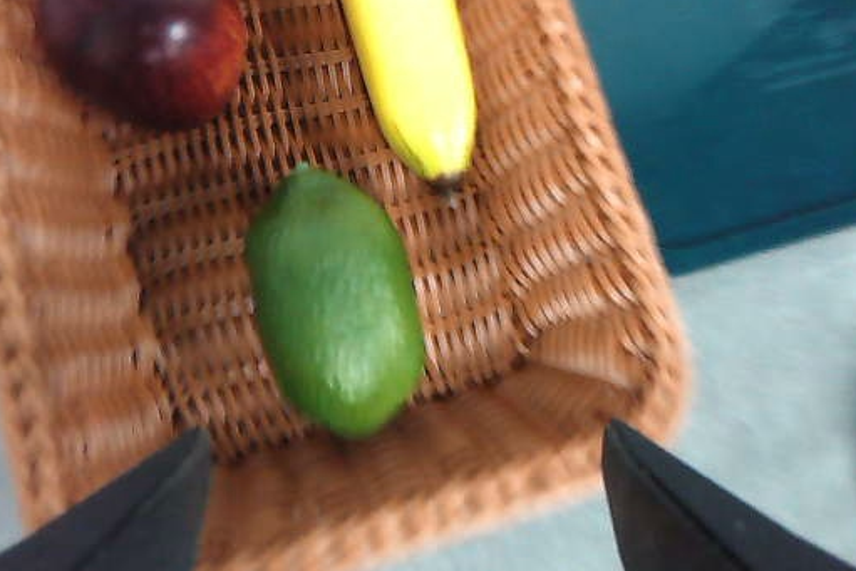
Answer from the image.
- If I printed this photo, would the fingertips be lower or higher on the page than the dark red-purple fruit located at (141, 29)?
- The fingertips are lower in the photo.
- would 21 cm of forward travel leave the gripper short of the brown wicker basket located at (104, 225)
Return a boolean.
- false
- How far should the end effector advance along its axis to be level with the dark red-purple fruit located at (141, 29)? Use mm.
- Around 130 mm forward.
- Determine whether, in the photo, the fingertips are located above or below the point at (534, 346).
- The fingertips appear below the point at (534, 346) in the photo.
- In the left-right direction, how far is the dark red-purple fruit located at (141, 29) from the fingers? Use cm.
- Something like 8.0 cm left.
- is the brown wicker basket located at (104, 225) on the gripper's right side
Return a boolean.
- false
